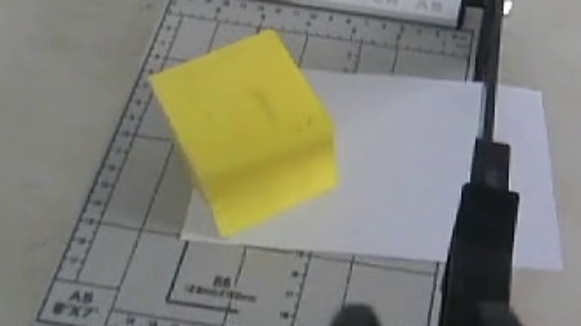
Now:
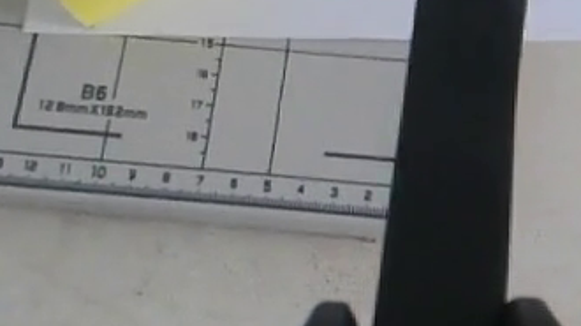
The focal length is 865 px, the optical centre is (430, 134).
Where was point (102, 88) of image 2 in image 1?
[228, 280]
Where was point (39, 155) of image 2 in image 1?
[181, 321]
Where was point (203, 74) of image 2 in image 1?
[295, 274]
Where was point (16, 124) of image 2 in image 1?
[168, 299]
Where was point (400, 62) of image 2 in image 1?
[427, 274]
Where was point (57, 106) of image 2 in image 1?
[196, 289]
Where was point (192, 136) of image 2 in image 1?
[284, 315]
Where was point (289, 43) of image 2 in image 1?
[354, 257]
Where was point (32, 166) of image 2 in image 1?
out of view
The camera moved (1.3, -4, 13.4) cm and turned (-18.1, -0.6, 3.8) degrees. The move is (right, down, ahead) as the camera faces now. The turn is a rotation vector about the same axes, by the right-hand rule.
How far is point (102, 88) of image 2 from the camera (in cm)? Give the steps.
Match in image 1: (228, 280)
Lens distortion: small
With the camera's turn undone = (228, 280) rotated by (18.1, 0.6, -3.8) degrees = (240, 17)
Shift in x = 240 - 102 = 138 px
Pixels from centre = 240 - 430 = -190 px
Depth = (focal length * move right - pixels from centre * move ahead) / shift = (865 * 1.3 - (-190) * 13.4) / 138 = (1124.5 - (-2546)) / 138 = 3670.5 / 138 = 26.6 cm
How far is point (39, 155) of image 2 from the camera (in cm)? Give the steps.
Match in image 1: (181, 321)
Lens distortion: small
With the camera's turn undone = (181, 321) rotated by (18.1, 0.6, -3.8) degrees = (199, 60)
Shift in x = 199 - 39 = 160 px
Pixels from centre = 199 - 430 = -231 px
Depth = (focal length * move right - pixels from centre * move ahead) / shift = (865 * 1.3 - (-231) * 13.4) / 160 = (1124.5 - (-3095.4)) / 160 = 4219.9 / 160 = 26.4 cm
